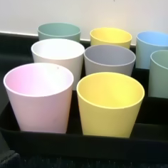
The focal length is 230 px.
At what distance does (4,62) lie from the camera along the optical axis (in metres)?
0.489

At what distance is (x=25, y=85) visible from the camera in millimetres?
288

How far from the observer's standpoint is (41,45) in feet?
1.176

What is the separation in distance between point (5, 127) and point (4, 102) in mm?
103

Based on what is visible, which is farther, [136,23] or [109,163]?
[136,23]

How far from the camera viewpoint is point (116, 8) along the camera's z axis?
44.4 cm

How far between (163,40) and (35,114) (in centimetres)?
28.7

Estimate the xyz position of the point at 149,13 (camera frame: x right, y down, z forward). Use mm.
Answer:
(127, -135, 441)

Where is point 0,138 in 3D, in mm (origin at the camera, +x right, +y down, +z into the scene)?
(-105, 70, 309)

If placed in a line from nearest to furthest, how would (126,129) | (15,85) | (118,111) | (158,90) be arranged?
(118,111) → (126,129) → (15,85) → (158,90)

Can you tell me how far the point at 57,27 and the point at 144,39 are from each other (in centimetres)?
16.1

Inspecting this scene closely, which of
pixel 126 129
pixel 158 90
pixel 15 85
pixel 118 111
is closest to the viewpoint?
pixel 118 111

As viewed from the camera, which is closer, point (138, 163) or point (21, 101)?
point (21, 101)

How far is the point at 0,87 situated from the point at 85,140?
218mm

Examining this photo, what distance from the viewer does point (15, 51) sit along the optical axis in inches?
19.93

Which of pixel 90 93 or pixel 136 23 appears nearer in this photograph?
pixel 90 93

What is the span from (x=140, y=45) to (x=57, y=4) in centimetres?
17.9

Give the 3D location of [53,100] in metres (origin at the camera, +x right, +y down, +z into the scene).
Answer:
(-0.030, 0.018, 0.247)

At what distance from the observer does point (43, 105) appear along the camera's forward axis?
9.67 inches

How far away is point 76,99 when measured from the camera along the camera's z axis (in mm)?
319

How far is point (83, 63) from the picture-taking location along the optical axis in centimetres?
36.2

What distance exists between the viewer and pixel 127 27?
45.8 cm

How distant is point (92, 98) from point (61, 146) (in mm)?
67
